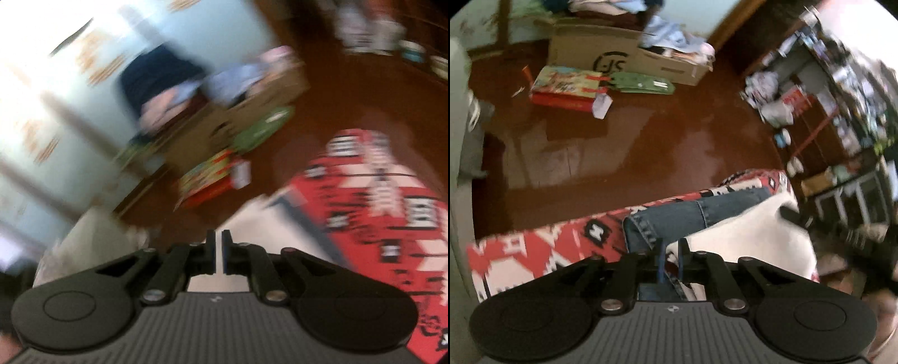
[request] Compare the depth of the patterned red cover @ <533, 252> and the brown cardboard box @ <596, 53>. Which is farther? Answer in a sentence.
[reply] Of the patterned red cover @ <533, 252> and the brown cardboard box @ <596, 53>, the one farther from the camera is the brown cardboard box.
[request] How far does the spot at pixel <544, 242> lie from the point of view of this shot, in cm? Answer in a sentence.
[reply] The estimated depth of the spot at pixel <544, 242> from the camera is 16.5 centimetres.
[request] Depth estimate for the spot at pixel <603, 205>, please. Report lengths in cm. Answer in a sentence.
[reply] The distance from the camera to the spot at pixel <603, 205> is 71.5 centimetres.
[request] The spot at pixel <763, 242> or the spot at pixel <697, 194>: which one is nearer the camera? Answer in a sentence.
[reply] When the spot at pixel <763, 242> and the spot at pixel <697, 194> are compared by distance to the camera, the closer is the spot at pixel <763, 242>.
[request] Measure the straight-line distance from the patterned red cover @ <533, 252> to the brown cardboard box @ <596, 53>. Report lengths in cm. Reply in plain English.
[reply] Straight-line distance, the patterned red cover @ <533, 252> to the brown cardboard box @ <596, 53>: 87.4 centimetres.
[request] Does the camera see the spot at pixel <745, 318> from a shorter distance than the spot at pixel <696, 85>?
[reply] yes
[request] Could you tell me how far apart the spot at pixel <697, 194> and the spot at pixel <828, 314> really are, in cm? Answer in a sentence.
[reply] The direct distance between the spot at pixel <697, 194> and the spot at pixel <828, 314> works out to 23.2 centimetres.
